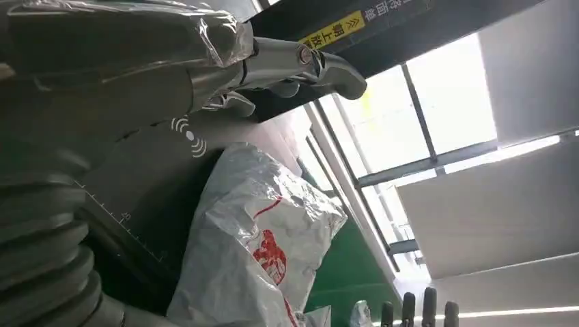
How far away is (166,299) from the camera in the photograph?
0.286 metres

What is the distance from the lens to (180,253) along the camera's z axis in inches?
12.31

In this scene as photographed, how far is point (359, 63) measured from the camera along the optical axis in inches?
18.16
